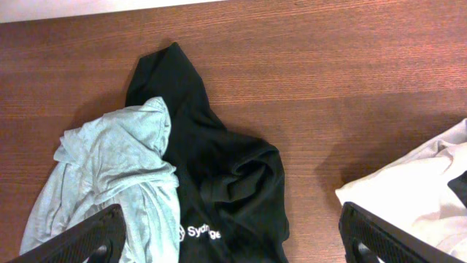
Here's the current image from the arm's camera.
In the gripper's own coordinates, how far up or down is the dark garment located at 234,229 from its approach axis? down: 163 mm
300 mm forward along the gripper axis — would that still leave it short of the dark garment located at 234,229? no
